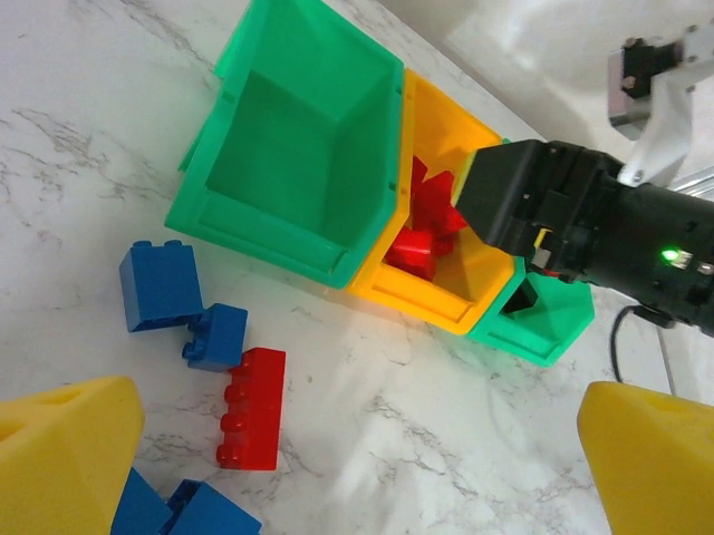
Input: When the gripper slides sideways to push the blue brick near (x=160, y=278), which side of the gripper leads, right or left, from the camera's view?
Output: Left.
Input: Would nudging the camera leftward bring the blue brick near (x=160, y=278) closer to the middle of the view?
Output: Yes.
